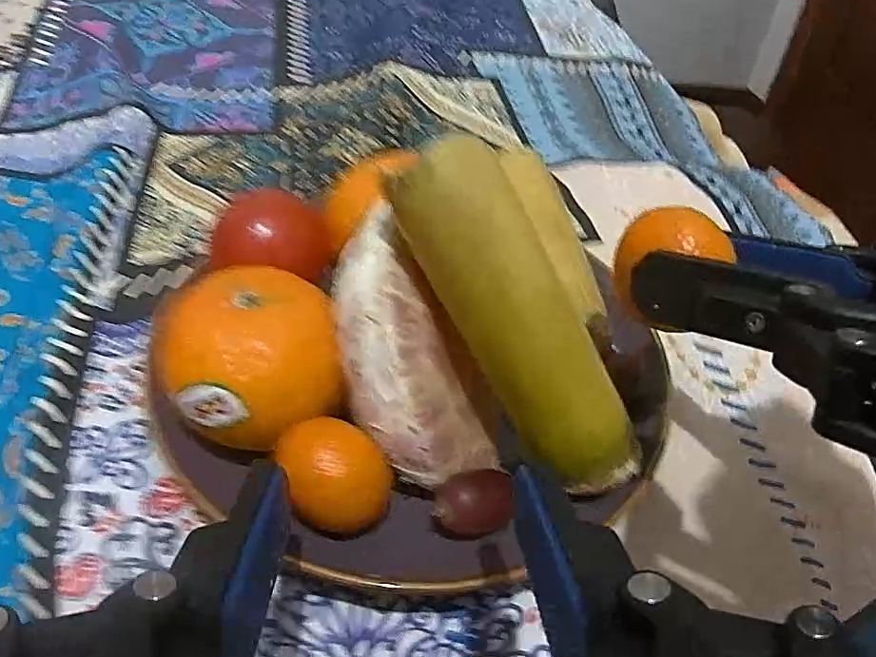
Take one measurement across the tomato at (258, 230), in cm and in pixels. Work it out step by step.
True size ≈ 4.4 cm
Opposite edges: (214, 226), (331, 239)
Size in the image = √((331 - 214)² + (239 - 226)²) = 118 px
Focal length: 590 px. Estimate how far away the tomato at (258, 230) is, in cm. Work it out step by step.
Distance from the camera = focal length · true size / size in the image = 590 · 4.4 / 118 = 22.0 cm
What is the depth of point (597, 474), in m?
0.160
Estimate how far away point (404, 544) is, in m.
0.159
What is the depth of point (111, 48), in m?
0.324
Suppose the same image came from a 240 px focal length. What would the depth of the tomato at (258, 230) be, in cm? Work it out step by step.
Distance from the camera = focal length · true size / size in the image = 240 · 4.4 / 118 = 8.9 cm
